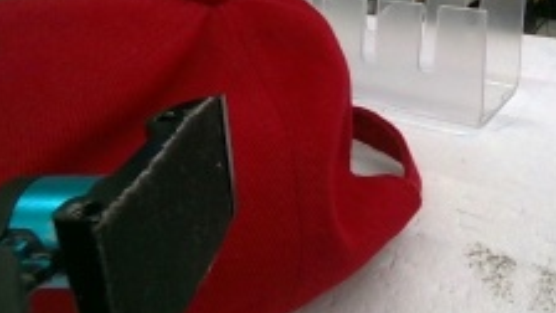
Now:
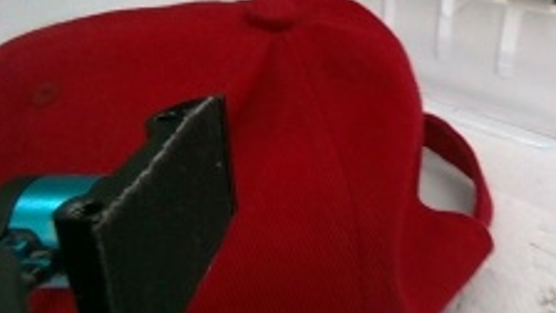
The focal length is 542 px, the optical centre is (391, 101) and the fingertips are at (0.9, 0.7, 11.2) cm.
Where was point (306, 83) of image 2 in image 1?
[241, 48]
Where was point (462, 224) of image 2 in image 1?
[392, 183]
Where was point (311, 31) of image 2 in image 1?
[245, 6]
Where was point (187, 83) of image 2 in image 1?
[125, 48]
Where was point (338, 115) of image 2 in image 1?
[272, 74]
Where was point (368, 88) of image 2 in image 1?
[299, 52]
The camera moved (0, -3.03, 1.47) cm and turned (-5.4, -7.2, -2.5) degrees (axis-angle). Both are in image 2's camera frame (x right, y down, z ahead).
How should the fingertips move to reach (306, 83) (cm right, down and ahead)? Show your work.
Match in image 1: (241, 48)
Lens distortion: small
Corrected for the turn = (241, 48) rotated by (5.4, 7.2, 2.5) degrees = (314, -7)
Shift in y = -7 - 83 = -90 px
Pixels from centre = -7 - 101 = -108 px
Depth = (focal length · move down - pixels from centre · move ahead) / shift = (542 · (-3.03) - (-108) · 1.47) / (-90) = (-1642.26 - (-158.76)) / (-90) = -1483.5 / (-90) = 16.5 cm
Right of the camera = (x - centre x) · depth / focal length = (306 - 391) · 16.5 / 542 = -2.6 cm
Down from the camera = (y - centre y) · depth / focal length = (83 - 101) · 16.5 / 542 = -0.5 cm
Offset = (right, down, depth) - fingertips = (-2.6, -0.5, 16.5) - (0.9, 0.7, 11.2) = (-3.5, -1.2, 5.3) cm
Between the fingers? no
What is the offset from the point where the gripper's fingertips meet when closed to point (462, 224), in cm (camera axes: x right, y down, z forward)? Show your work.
Match in image 1: (392, 183)
Lens distortion: small
Corrected for the turn = (392, 183) rotated by (5.4, 7.2, 2.5) degrees = (458, 133)
Shift in y = 133 - 224 = -91 px
Pixels from centre = 133 - 101 = 32 px
Depth = (focal length · move down - pixels from centre · move ahead) / shift = (542 · (-3.03) - 32 · 1.47) / (-91) = (-1642.26 - 47.04) / (-91) = -1689.3 / (-91) = 18.6 cm
Right of the camera = (x - centre x) · depth / focal length = (462 - 391) · 18.6 / 542 = 2.4 cm
Down from the camera = (y - centre y) · depth / focal length = (224 - 101) · 18.6 / 542 = 4.2 cm
Offset = (right, down, depth) - fingertips = (2.4, 4.2, 18.6) - (0.9, 0.7, 11.2) = (1.5, 3.5, 7.4) cm
Between the fingers? no
